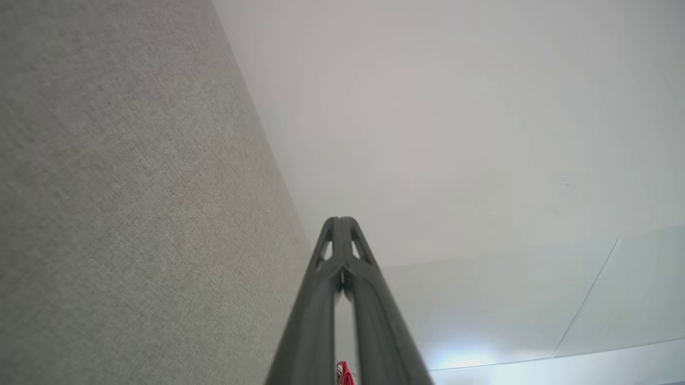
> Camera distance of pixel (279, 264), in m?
0.352
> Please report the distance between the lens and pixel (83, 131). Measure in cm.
14.0
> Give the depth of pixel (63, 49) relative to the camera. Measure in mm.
135
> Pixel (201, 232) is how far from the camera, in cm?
21.3
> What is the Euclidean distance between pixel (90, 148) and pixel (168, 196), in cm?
5.7
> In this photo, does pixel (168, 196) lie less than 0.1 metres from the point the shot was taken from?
No
